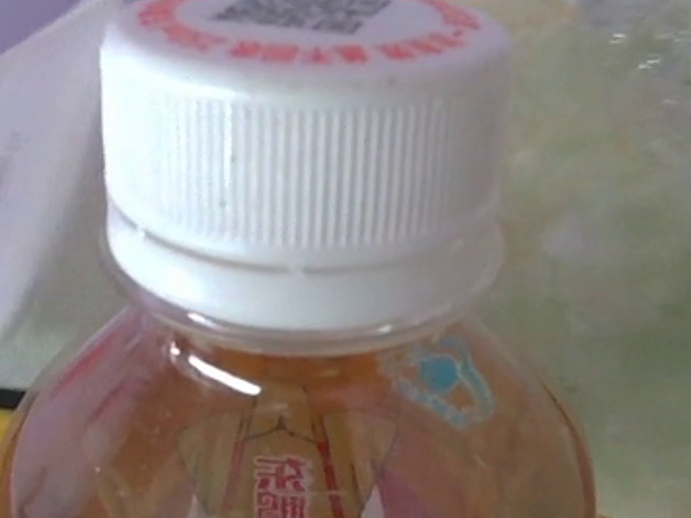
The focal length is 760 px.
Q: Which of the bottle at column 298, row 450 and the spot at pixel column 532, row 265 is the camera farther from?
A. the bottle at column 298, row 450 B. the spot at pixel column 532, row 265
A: B
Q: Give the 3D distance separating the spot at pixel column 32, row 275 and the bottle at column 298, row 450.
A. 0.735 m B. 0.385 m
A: B
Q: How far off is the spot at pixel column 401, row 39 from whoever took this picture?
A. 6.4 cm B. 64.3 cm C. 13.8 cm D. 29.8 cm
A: A
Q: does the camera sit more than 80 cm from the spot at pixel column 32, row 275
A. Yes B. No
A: B
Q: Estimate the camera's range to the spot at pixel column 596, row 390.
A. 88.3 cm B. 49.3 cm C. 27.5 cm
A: C
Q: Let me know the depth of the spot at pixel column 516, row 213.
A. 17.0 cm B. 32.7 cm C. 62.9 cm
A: B
